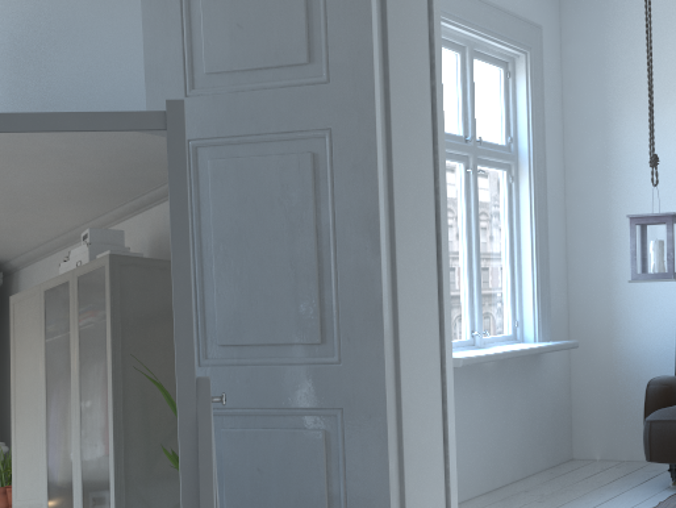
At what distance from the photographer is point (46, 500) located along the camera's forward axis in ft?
8.16

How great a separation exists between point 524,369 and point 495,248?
2.29ft

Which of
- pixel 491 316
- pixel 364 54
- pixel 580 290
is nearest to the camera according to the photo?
pixel 364 54

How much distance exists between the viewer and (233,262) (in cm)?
315

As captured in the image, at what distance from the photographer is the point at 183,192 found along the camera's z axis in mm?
2572

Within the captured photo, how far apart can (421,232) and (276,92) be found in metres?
0.52

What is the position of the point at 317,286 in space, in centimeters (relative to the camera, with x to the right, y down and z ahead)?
(-5, 8, 305)

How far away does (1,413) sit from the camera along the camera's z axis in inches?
98.8

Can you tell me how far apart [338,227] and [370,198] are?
0.37ft

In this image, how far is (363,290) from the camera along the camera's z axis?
9.84ft

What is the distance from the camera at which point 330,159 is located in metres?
3.04

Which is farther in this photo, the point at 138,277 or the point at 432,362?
the point at 432,362

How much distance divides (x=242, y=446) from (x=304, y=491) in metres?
0.21

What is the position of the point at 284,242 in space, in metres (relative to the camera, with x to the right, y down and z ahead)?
(-0.14, -0.03, 3.09)

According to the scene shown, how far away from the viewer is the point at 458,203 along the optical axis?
6.01m

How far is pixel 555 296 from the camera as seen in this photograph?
6.84 m

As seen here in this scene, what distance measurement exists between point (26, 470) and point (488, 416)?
12.6 ft

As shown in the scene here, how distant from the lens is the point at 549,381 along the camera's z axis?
671 centimetres

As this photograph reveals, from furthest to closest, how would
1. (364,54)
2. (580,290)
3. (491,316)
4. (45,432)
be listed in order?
(580,290)
(491,316)
(364,54)
(45,432)

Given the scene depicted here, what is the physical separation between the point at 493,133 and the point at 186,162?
13.2 feet

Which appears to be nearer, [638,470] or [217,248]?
[217,248]

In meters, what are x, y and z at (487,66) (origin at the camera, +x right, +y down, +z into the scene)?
(0.81, -1.01, 6.37)

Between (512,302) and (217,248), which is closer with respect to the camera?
(217,248)
